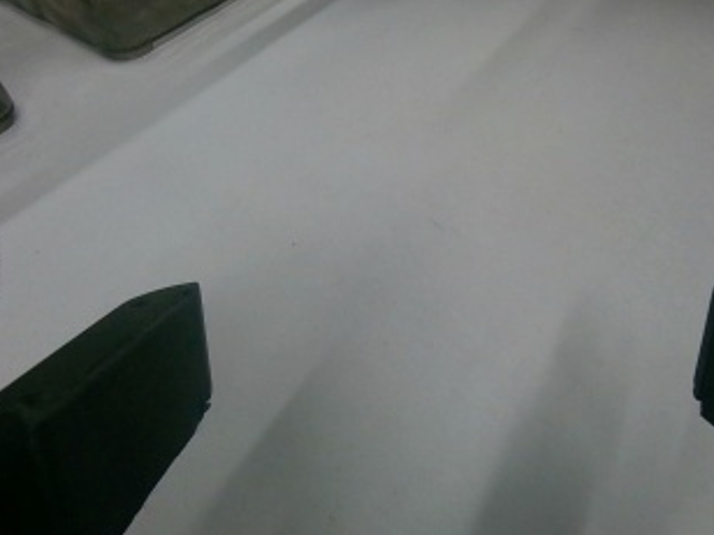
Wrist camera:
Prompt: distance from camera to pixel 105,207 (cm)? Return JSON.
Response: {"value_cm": 15.2}

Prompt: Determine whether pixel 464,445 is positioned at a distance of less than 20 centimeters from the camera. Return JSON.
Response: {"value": true}

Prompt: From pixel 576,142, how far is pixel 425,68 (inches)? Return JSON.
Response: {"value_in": 2.5}

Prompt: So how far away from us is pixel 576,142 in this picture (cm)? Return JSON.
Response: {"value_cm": 17.3}

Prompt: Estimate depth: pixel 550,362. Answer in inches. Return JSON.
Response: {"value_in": 5.0}

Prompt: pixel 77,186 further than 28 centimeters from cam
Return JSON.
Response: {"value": false}

